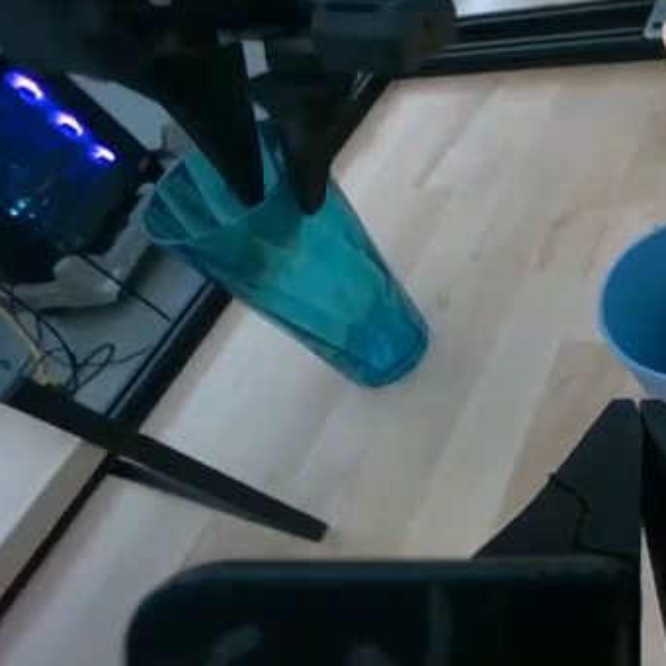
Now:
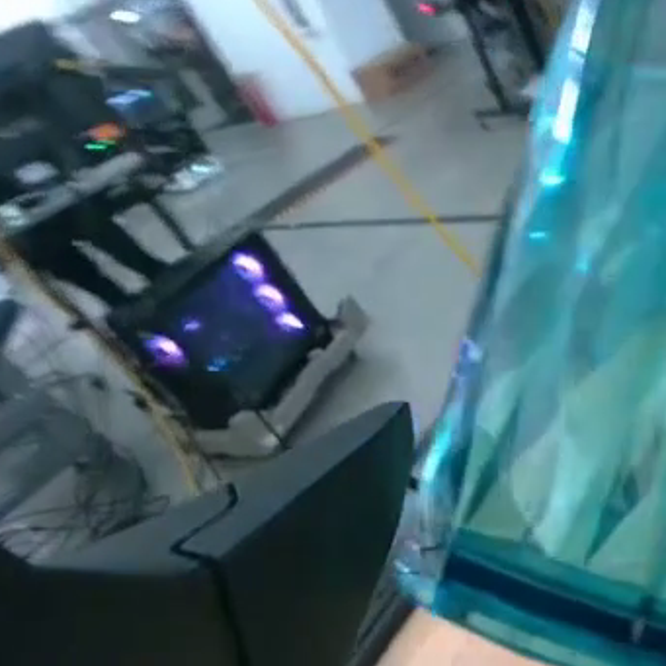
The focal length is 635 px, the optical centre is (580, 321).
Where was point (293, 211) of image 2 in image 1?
hidden
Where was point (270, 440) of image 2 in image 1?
[109, 286]
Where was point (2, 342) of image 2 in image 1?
out of view
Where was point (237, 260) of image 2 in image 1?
[16, 82]
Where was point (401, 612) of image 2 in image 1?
[177, 355]
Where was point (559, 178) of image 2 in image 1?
out of view
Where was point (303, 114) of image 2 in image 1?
out of view
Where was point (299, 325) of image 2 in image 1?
[116, 158]
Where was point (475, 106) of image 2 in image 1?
out of view
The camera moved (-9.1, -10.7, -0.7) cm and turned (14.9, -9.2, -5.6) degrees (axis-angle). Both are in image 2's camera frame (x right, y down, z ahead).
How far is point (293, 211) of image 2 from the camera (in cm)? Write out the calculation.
Same point in image 1: hidden, so can't triangulate
Estimated depth ~ 456.0 cm
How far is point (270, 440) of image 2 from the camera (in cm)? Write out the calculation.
Same point in image 1: (109, 286)
Lens distortion: too large to triangulate
Estimated depth ~ 217.7 cm
